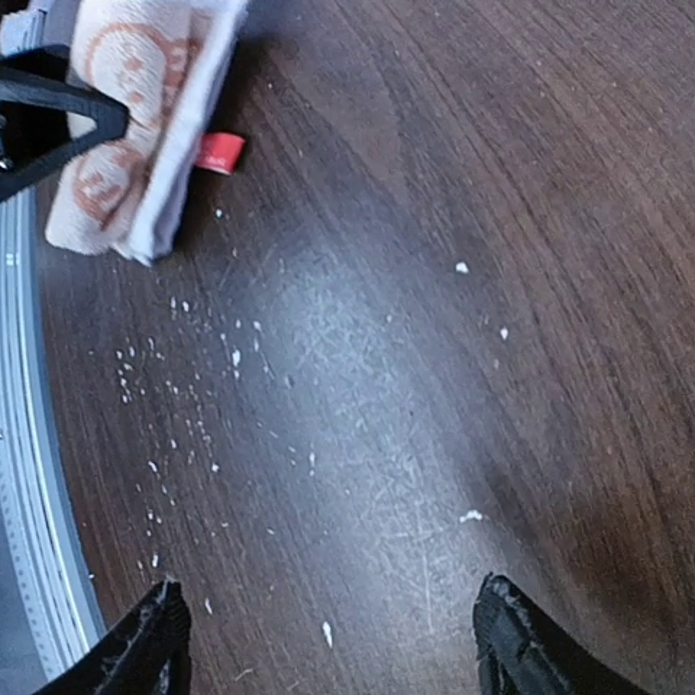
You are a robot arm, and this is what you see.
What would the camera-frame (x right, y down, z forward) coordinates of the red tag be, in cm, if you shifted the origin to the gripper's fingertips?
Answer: -4.4, -13.5, 9.6
